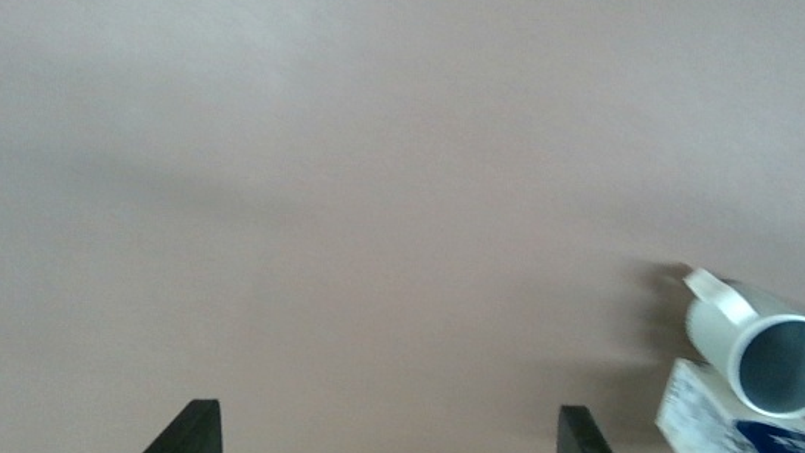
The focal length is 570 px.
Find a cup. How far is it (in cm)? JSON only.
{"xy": [780, 360], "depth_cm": 47.8}
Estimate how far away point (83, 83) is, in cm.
51.9
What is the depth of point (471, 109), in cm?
50.0
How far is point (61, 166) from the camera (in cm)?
53.5
